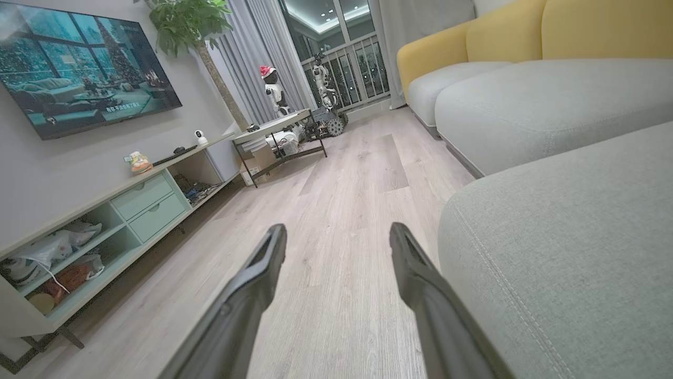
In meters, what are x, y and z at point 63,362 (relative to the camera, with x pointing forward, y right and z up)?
(1.038, -1.137, -0.722)

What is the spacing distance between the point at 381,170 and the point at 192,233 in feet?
4.59

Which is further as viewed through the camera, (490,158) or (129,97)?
(129,97)

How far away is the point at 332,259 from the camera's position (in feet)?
3.30

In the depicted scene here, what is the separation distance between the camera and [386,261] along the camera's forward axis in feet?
2.91

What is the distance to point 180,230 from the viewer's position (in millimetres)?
2044

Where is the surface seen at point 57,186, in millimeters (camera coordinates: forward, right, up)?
(1433, -1575, 23)

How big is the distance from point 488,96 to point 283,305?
105.3 centimetres

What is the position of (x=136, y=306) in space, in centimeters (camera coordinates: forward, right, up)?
(123.9, -95.7, -55.8)

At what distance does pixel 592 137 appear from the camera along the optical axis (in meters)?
0.54

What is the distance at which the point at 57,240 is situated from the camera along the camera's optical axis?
3.978ft

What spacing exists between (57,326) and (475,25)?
315.0 centimetres

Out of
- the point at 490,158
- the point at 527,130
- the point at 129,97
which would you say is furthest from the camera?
the point at 129,97

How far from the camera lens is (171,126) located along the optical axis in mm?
2267

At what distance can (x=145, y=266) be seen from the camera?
1637 mm

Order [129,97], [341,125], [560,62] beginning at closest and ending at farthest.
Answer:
[560,62]
[129,97]
[341,125]

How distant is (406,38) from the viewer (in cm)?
296.9

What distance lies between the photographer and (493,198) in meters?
0.41

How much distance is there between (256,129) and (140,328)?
64.63 inches

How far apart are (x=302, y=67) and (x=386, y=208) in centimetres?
293.0

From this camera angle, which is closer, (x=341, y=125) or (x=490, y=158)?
(x=490, y=158)

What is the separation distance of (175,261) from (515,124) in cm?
176.2

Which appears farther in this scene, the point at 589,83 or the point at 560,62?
the point at 560,62
